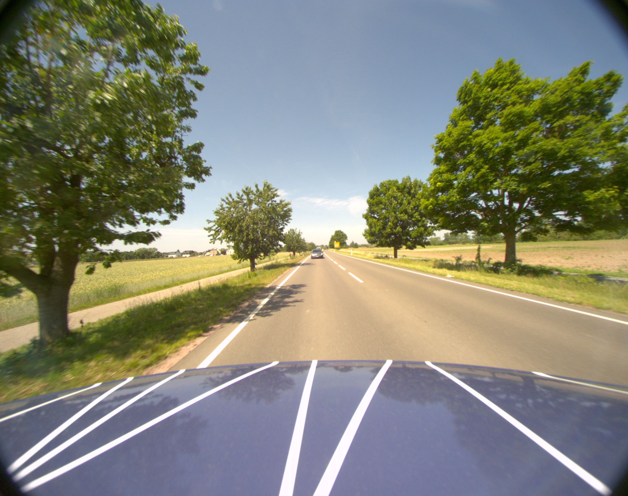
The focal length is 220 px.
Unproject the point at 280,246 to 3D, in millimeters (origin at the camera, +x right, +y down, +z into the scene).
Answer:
(-3391, -342, 21753)

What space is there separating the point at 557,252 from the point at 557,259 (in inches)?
483

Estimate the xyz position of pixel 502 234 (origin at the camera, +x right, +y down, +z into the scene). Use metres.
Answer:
(8.95, -0.78, 10.55)

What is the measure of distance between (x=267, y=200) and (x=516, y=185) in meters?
15.8

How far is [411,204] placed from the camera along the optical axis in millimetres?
23132

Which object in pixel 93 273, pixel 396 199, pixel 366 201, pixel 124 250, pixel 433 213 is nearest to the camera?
pixel 124 250

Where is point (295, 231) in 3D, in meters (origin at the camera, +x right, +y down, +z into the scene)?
(-4.95, -4.62, 54.82)

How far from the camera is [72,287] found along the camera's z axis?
4.94 meters

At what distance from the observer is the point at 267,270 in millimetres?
18474

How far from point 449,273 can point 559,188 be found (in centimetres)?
583

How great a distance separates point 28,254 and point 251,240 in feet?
46.0

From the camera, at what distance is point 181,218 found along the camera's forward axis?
19.7 ft

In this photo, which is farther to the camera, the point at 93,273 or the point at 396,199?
the point at 396,199

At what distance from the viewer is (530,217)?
908 cm

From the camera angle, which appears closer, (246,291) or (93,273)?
(93,273)

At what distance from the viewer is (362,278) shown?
1148 cm

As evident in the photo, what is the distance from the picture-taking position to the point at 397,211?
25403 mm

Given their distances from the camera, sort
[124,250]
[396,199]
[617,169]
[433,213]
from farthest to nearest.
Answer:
[396,199]
[433,213]
[617,169]
[124,250]

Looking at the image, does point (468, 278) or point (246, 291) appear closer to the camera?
point (246, 291)

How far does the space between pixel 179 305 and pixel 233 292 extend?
8.25 feet

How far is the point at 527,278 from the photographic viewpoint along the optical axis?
9899mm

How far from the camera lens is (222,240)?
18380 millimetres

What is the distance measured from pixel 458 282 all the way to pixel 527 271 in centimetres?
351
